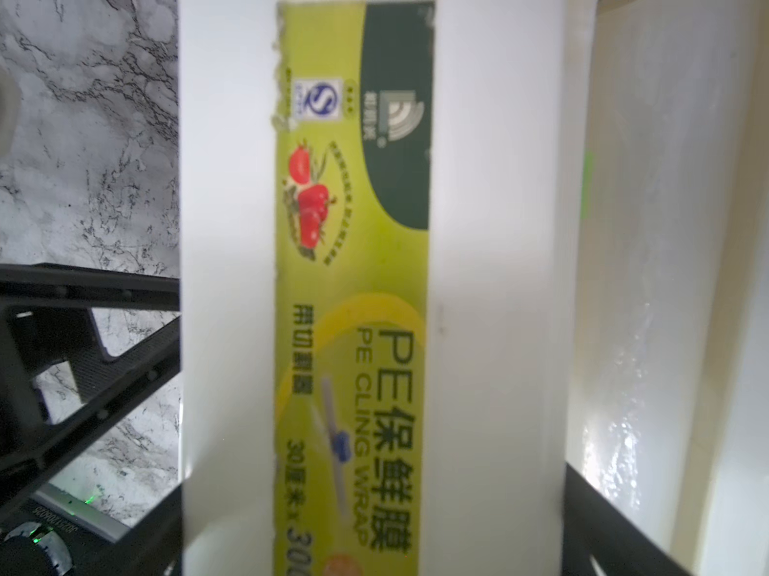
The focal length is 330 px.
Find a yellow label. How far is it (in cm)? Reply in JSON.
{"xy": [355, 69], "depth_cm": 5.8}
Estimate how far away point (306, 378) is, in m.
0.065
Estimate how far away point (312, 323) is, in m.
0.064
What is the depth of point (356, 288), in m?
0.063
